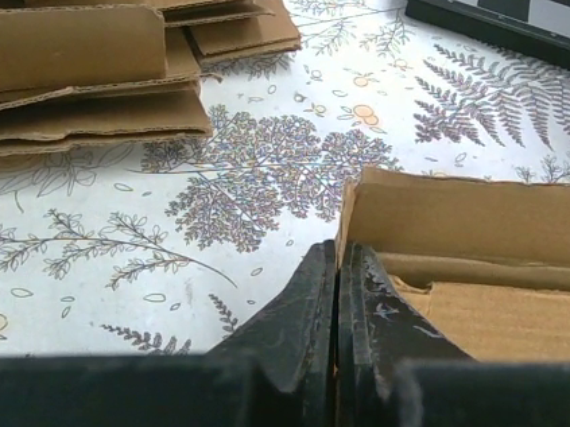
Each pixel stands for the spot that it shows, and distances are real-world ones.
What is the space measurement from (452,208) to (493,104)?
0.747ft

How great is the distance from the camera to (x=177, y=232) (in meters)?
0.269

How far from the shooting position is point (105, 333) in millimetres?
240

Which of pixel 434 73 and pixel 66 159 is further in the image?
pixel 434 73

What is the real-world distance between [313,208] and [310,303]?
7.32 inches

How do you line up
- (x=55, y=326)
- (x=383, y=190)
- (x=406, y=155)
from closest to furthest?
(x=383, y=190)
(x=55, y=326)
(x=406, y=155)

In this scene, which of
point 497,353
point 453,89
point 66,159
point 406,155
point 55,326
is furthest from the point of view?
point 453,89

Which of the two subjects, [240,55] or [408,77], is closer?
[240,55]

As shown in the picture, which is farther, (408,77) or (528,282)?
(408,77)

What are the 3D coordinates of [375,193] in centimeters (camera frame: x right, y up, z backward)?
(2.0, 0.5, -12.8)

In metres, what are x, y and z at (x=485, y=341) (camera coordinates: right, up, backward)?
(0.053, -0.034, -0.150)

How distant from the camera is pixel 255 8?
0.936 ft

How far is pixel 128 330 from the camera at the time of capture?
0.241m

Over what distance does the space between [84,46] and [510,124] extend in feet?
0.768

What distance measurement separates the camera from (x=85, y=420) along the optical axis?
0.033m

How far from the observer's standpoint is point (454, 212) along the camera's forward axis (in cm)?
14.1

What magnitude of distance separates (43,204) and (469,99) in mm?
238

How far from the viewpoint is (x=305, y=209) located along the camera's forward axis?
0.926 ft

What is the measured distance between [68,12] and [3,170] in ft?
0.321

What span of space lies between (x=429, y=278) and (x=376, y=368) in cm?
9.4

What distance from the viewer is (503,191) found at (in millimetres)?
137

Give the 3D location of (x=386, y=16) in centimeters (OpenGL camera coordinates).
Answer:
(6.8, 13.1, -37.6)

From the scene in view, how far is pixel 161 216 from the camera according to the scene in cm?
27.3
